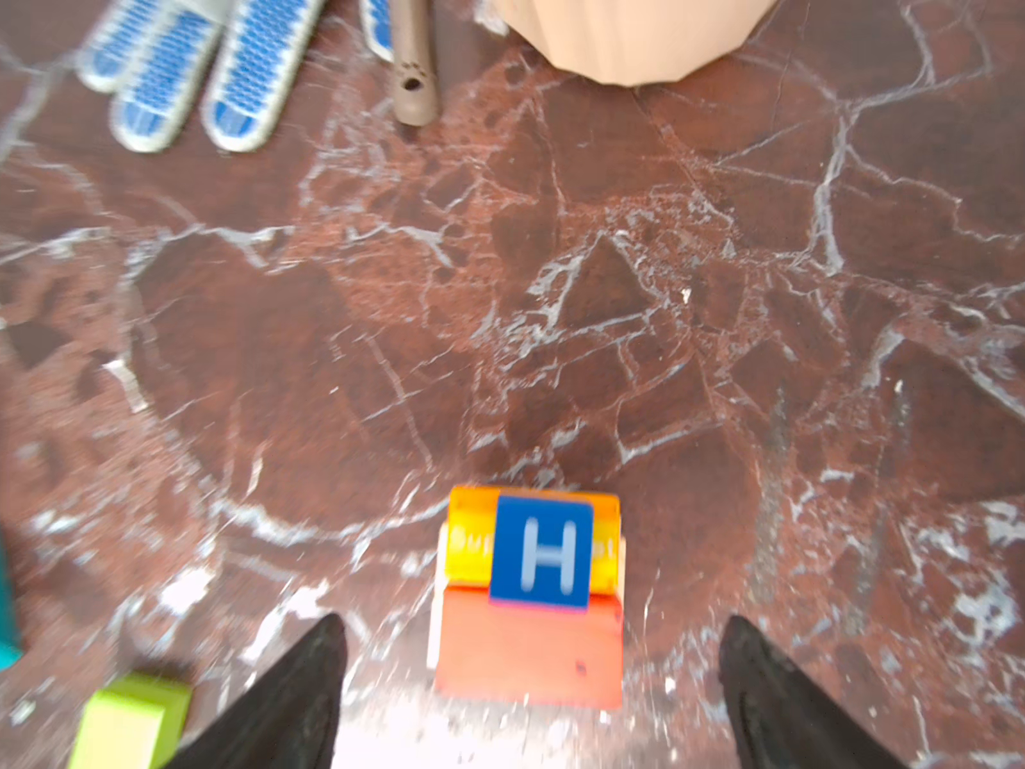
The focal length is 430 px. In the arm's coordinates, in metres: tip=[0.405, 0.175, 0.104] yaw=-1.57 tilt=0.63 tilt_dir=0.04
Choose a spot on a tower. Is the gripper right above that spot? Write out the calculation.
Tower: pixel (528, 600)
Spot straight below the gripper: (527, 590)
Error right in the picture ≈ 0.000 m
Error up in the picture ≈ -0.002 m
Picture right, in the arm's axes = (cos(yaw), sin(yaw)) = (cos(-1.57), sin(-1.57)) = (0.001, -1.000)
Picture up, in the arm's axes = (-sin(yaw), cos(yaw)) = (1.000, 0.001)
Move = error right × picture right + error up × picture up = 0.000 × (0.001, -1.000) + (-0.002) × (1.000, 0.001) = (-0.002, 0.000) m
Goal = tip + move = (0.405, 0.175) + (-0.002, 0.000) = (0.403, 0.175) m
Distance to move = √((-0.002)² + 0.000²) = 0.002 m
Lined up (within 0.02 m)? 0.002 < 0.02, so yes
